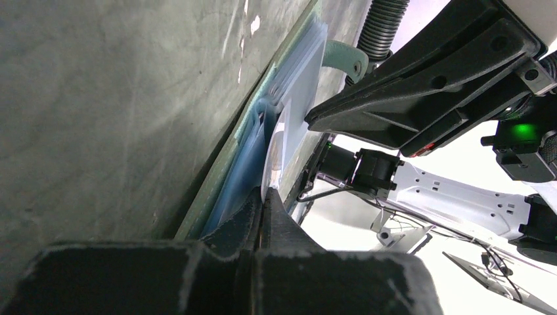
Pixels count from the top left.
Tell me how far into the scene the spot at pixel (x=407, y=18) sits, measured from the camera. (in mm) About 616 millimetres.
the depth at the spot at pixel (x=512, y=116), in mm? The spot at pixel (x=512, y=116) sits about 232 millimetres away.
If I'm looking through this camera, how far away is the spot at pixel (x=471, y=203), in mm? Maybe 445 millimetres.
What's the straight distance from the spot at pixel (x=527, y=87) over to the spot at pixel (x=407, y=18), in mm? Roughly 546 millimetres.
Is it the case that the spot at pixel (x=512, y=291) lies farther from the camera than the spot at pixel (x=401, y=144)? Yes or no? yes
